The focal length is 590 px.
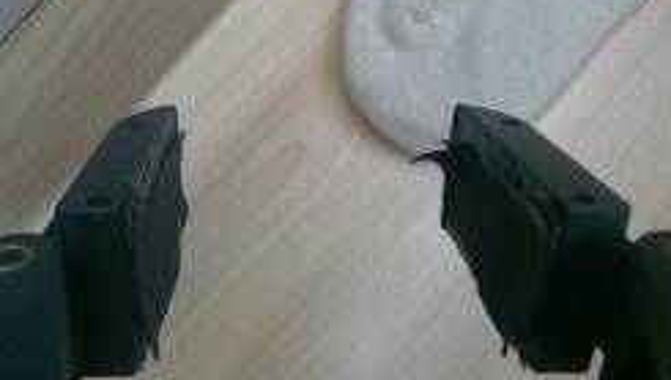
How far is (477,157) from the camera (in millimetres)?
101

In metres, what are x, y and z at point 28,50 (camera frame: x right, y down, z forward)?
(-0.095, -0.043, 0.172)

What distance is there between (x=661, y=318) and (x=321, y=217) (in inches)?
4.90

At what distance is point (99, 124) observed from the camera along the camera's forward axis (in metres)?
0.175

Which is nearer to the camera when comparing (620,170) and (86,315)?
(86,315)

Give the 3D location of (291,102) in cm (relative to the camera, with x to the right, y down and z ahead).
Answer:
(-1.4, -2.8, 18.7)

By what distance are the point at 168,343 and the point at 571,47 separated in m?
0.163

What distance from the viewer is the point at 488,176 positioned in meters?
0.097

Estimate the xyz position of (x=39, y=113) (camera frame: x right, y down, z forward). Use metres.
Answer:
(-0.091, -0.023, 0.172)

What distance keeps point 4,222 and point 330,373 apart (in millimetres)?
108

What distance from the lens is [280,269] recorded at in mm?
182

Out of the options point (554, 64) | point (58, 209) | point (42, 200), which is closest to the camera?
point (58, 209)

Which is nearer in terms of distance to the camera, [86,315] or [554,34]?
[86,315]

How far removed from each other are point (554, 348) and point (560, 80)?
14.0 centimetres

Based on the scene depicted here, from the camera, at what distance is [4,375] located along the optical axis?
0.053 metres

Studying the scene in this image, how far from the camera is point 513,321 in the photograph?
9.0 cm

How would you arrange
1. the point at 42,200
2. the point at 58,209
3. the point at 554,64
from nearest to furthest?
the point at 58,209, the point at 42,200, the point at 554,64

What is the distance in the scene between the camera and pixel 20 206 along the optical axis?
0.169m

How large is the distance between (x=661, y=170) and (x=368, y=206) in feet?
0.335

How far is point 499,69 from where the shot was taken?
0.651 feet

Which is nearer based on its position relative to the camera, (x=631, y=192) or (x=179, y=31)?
(x=179, y=31)

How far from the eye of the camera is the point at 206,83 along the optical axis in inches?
7.19
